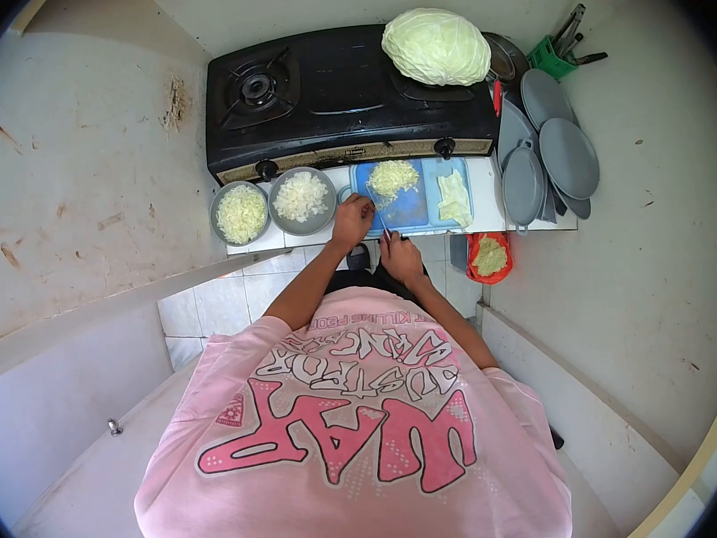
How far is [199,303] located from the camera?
63.88 inches

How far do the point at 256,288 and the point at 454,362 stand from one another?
1.480 meters

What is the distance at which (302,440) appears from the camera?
7.85 inches

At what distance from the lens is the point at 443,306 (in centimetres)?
51.9

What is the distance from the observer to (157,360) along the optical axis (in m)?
1.538

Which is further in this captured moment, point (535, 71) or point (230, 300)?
point (230, 300)

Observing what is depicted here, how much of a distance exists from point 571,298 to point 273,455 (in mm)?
909

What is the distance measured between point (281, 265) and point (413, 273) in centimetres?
112.4

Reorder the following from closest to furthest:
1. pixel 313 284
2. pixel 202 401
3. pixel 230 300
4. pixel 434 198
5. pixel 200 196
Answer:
1. pixel 202 401
2. pixel 313 284
3. pixel 200 196
4. pixel 434 198
5. pixel 230 300

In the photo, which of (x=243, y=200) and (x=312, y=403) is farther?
(x=243, y=200)

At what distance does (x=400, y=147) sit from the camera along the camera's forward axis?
59.7 centimetres

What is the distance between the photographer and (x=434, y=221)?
680 millimetres

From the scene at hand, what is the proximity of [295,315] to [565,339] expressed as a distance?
0.845m

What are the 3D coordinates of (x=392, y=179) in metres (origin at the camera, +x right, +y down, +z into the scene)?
(0.083, -0.216, 0.640)

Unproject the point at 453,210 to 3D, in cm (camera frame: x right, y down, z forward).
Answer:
(24.5, -15.2, 67.3)

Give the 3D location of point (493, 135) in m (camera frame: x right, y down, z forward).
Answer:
(0.340, -0.337, 0.574)

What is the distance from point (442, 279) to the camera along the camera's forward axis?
157.7 cm

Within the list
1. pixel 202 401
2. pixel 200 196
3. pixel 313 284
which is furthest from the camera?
pixel 200 196

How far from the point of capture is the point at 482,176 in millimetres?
681

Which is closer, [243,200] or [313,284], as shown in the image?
[313,284]

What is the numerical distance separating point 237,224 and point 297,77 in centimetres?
39.0

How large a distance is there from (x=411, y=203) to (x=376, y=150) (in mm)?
157

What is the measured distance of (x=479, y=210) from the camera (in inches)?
27.31
